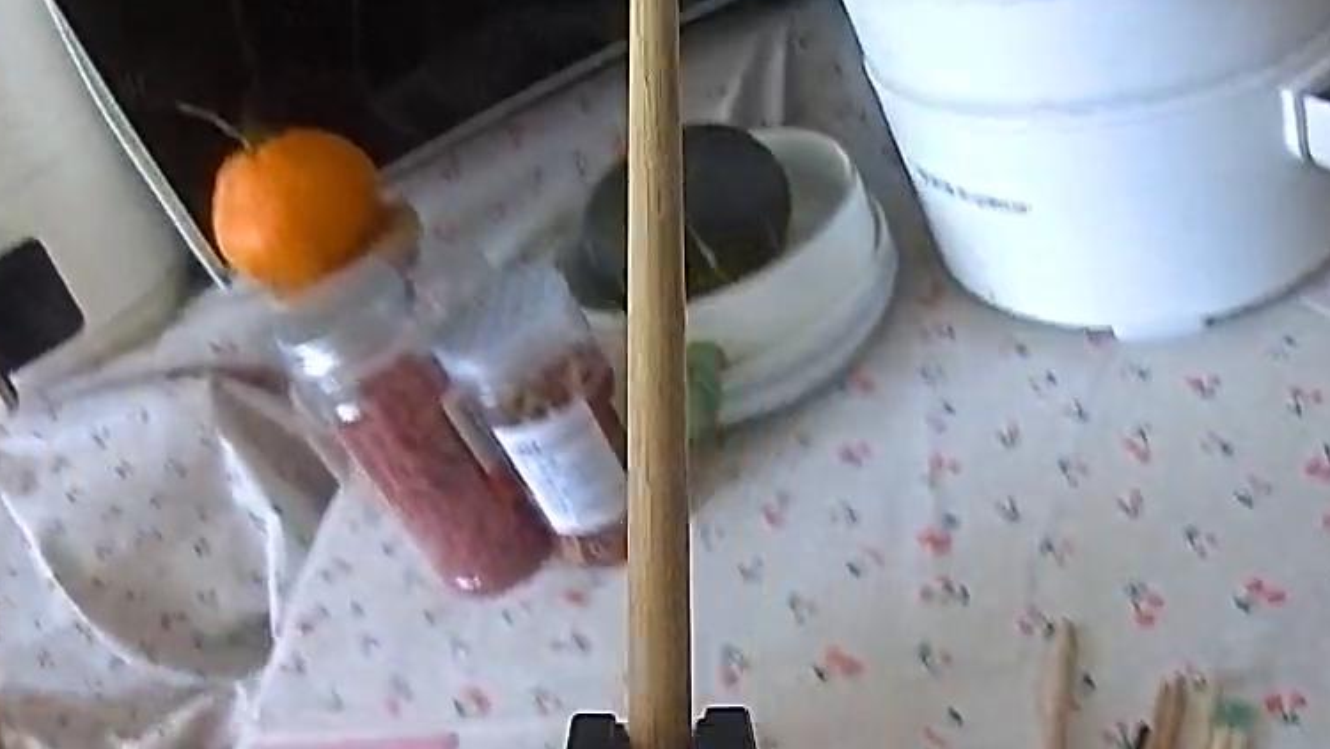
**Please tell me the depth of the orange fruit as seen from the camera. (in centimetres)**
46.7

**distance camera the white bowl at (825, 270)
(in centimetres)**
45.3

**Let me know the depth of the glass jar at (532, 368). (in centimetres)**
40.8

